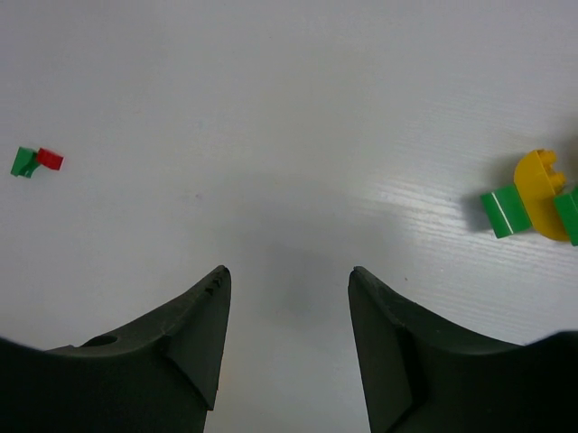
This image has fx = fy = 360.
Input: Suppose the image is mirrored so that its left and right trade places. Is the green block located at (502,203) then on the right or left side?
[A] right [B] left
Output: B
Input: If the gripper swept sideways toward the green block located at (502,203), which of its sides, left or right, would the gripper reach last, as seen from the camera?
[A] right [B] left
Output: A
